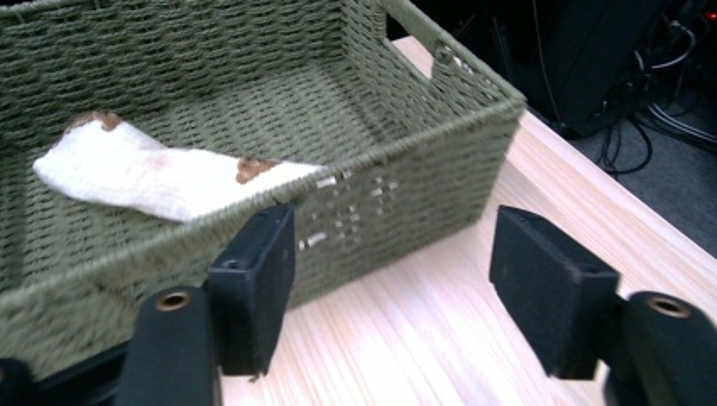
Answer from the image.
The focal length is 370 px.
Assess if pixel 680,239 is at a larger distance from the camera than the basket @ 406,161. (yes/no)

yes

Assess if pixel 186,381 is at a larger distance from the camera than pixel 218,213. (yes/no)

no

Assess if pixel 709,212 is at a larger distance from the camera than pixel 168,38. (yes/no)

yes

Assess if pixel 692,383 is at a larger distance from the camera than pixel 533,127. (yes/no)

no

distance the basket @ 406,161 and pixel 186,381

Somewhere around 6.4 inches.

